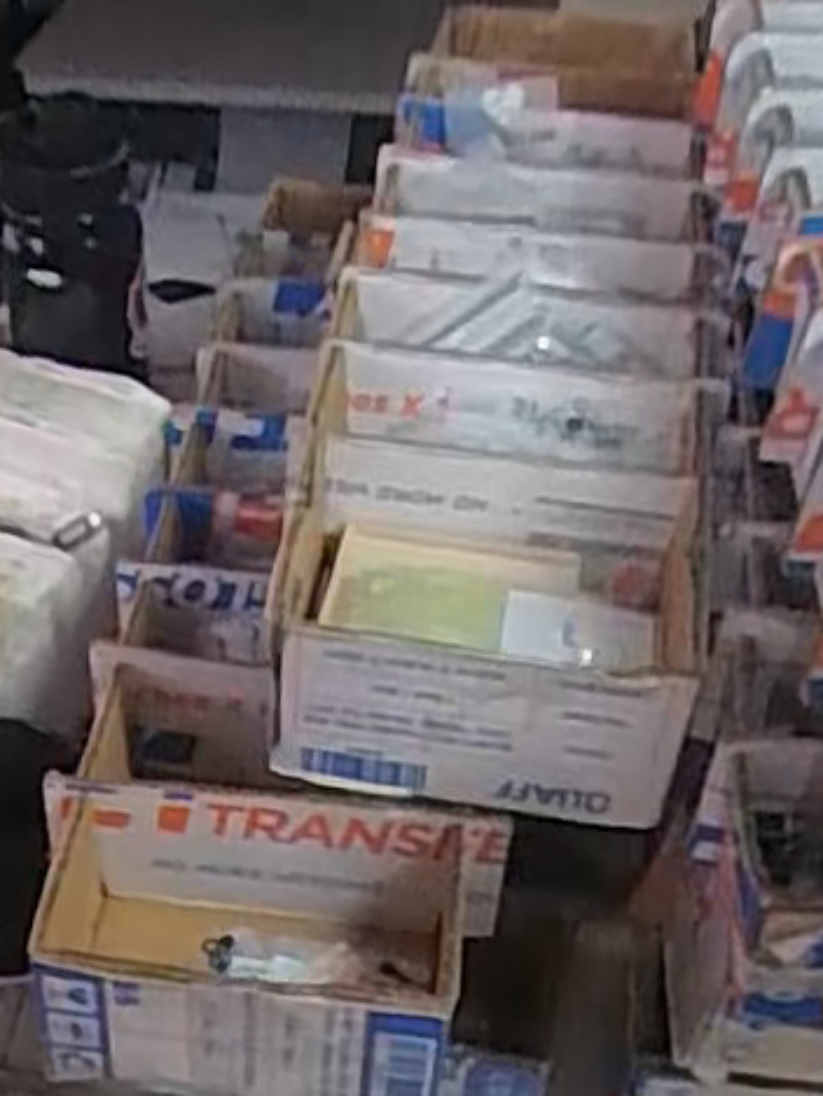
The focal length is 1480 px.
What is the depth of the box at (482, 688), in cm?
59.1
